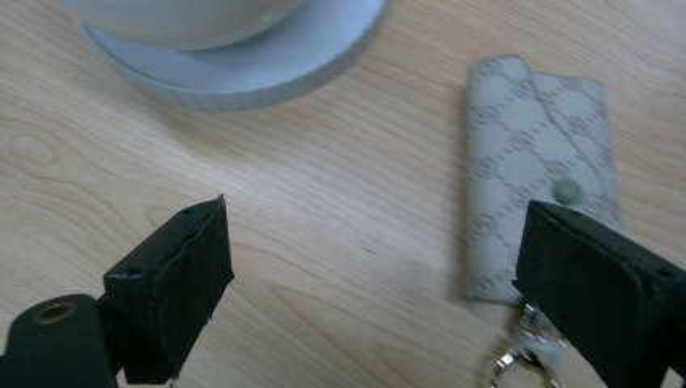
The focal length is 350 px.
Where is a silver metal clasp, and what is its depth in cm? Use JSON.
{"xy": [536, 343], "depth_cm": 13.5}
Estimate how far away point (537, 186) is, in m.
0.136
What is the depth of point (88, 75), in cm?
17.7
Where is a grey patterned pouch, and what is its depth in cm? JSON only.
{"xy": [539, 128], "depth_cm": 14.3}
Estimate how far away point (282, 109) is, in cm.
17.3
